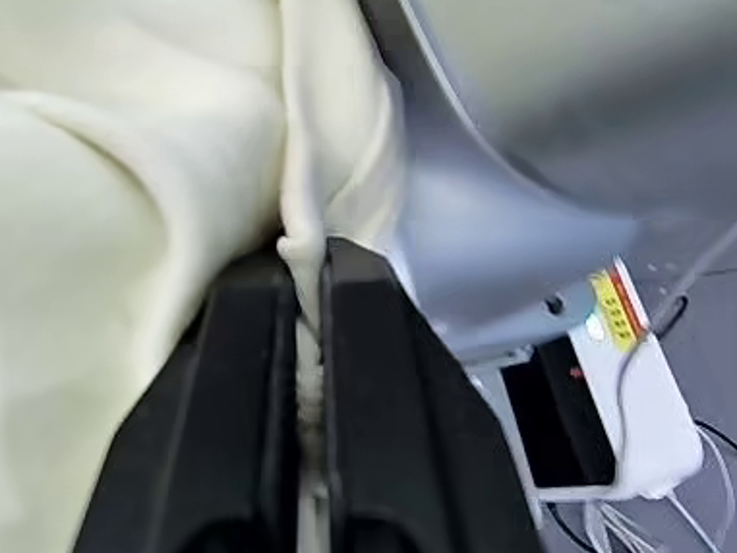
<question>The spot at 115,437 or the spot at 236,173, farther from camera?</question>
<answer>The spot at 236,173 is the more distant one.</answer>
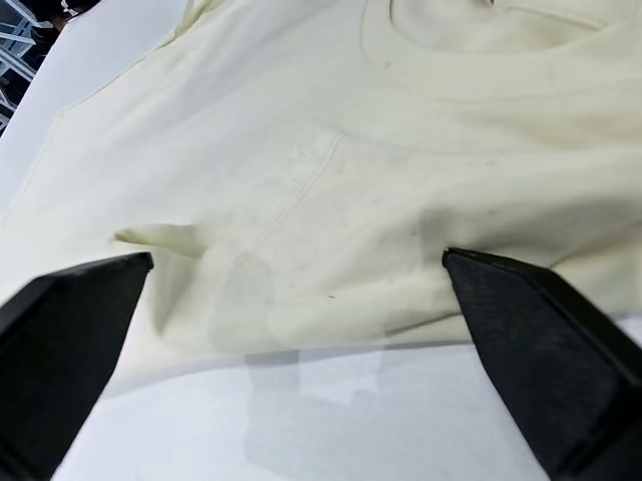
<question>The spot at 523,269 or the spot at 118,145, farther from camera?</question>
<answer>The spot at 118,145 is the more distant one.</answer>
